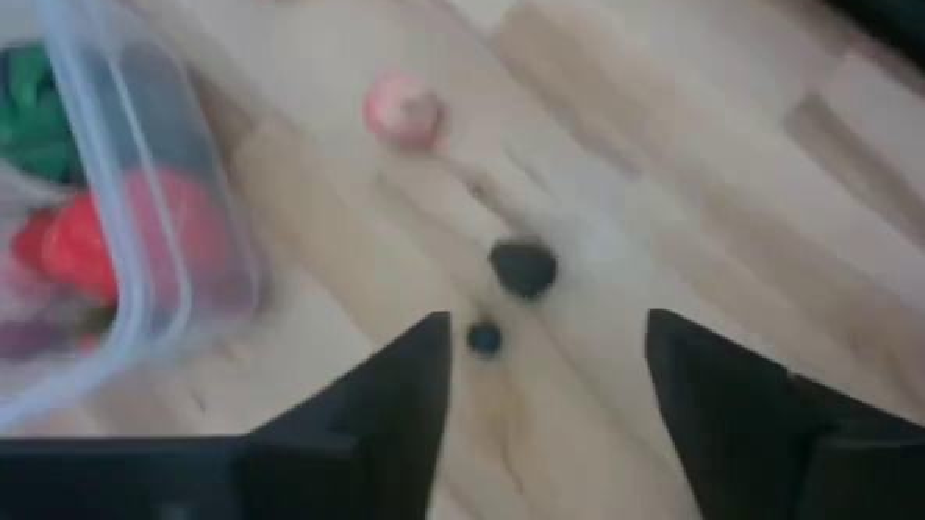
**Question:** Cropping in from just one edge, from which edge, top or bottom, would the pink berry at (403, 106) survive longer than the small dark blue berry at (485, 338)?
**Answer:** bottom

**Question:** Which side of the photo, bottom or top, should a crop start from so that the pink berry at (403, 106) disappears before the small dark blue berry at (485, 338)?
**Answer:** top

